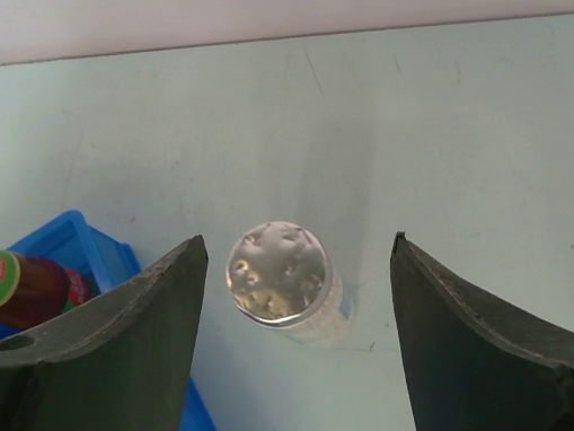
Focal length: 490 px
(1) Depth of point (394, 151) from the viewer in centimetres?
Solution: 43.5 cm
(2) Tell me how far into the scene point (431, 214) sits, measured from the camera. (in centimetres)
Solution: 40.9 cm
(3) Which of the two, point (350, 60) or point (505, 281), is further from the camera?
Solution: point (350, 60)
